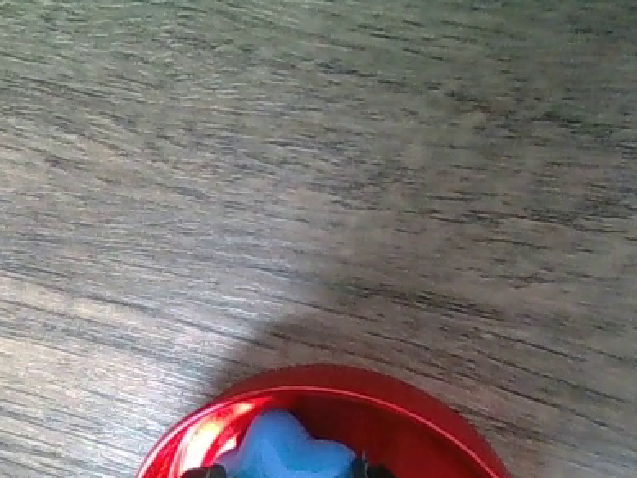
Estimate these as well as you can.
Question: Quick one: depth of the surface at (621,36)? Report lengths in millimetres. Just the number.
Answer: 85

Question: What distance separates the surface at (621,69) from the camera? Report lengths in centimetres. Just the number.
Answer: 8.6

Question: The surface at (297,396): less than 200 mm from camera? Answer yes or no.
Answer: yes

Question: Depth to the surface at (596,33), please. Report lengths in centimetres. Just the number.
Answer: 8.6

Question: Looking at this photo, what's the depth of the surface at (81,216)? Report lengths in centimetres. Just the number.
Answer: 10.4

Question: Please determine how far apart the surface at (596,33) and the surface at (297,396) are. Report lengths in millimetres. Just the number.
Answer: 65

